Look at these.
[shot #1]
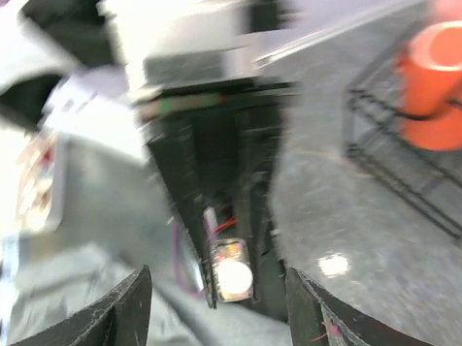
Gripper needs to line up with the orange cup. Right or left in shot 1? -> right
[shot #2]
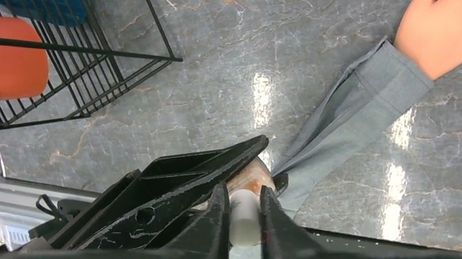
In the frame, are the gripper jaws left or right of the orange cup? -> right
